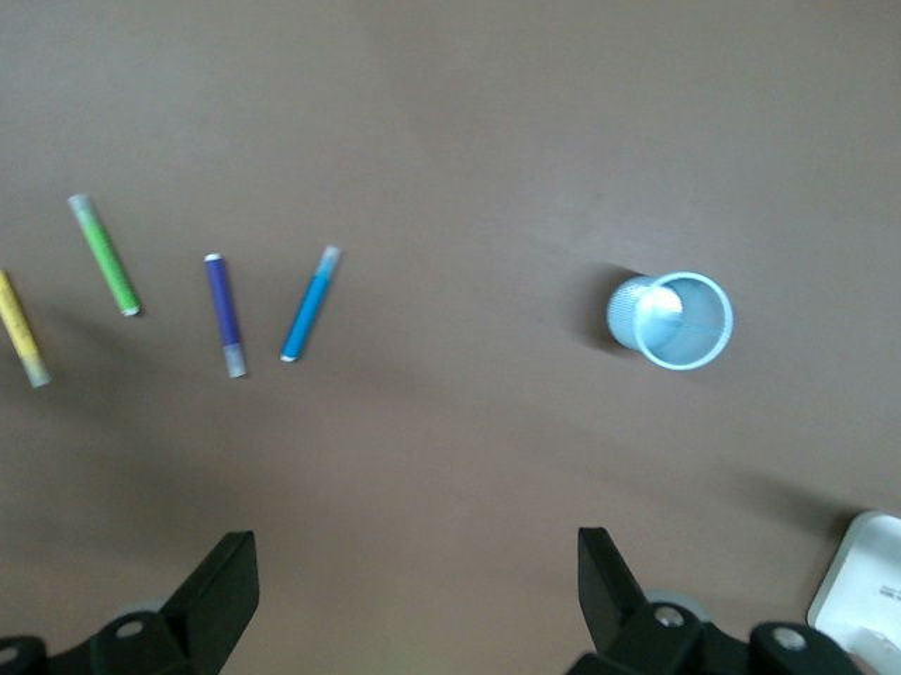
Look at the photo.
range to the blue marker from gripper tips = 44.5 cm
